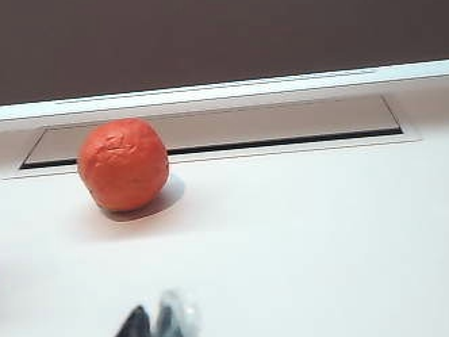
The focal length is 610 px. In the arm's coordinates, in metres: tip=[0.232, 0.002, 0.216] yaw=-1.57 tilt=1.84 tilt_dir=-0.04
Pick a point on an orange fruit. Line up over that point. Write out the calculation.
Orange fruit: pixel (122, 163)
Where the gripper would land: below the picture
Offset right in the picture ≈ -0.085 m
Offset up in the picture ≈ 0.348 m
Picture right, in the arm's axes = (cos(yaw), sin(yaw)) = (cos(-1.57), sin(-1.57)) = (0.001, -1.000)
Picture up, in the arm's axes = (-sin(yaw), cos(yaw)) = (1.000, 0.001)
Move = offset right * picture right + offset up * picture up = -0.085 * (0.001, -1.000) + 0.348 * (1.000, 0.001) = (0.348, 0.085) m
New position = tip + move = (0.232, 0.002) + (0.348, 0.085) = (0.580, 0.087) m
Distance to move = sqrt(0.348^2 + 0.085^2) = 0.358 m
Lined up before moving (within 0.02 m)? 0.358 >= 0.02, so no
